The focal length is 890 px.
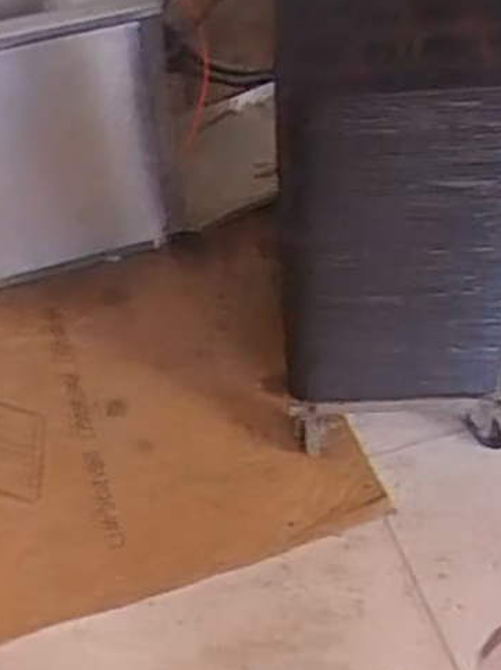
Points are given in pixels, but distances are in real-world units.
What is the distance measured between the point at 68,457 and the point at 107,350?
12.12 inches

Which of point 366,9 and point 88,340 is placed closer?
point 366,9

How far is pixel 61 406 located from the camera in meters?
1.912

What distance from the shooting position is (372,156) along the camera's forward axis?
4.204ft

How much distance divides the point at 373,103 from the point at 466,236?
0.300 metres

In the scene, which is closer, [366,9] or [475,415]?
[366,9]

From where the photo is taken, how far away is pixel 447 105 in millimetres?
1250

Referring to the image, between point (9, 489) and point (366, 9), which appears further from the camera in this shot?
point (9, 489)

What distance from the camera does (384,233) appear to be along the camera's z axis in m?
1.383

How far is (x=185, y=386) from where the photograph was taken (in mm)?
1962

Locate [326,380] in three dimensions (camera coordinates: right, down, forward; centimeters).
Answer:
(14.1, 8.6, 166.8)

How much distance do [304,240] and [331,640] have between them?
696mm

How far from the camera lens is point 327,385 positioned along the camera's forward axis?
1.676 meters

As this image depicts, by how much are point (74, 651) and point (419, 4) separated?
3.973 ft

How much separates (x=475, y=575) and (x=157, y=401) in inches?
29.30

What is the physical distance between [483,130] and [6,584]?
113.7cm

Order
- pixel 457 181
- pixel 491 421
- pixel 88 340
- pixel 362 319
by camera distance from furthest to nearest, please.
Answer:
pixel 88 340 → pixel 491 421 → pixel 362 319 → pixel 457 181

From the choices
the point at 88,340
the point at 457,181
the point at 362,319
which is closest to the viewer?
the point at 457,181

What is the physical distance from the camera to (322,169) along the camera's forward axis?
1318mm

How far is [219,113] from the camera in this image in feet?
9.024

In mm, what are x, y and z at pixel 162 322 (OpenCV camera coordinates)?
(-207, -29, 2095)

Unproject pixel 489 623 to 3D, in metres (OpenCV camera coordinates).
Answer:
(0.418, 0.505, 1.555)

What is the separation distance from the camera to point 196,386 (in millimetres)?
1964
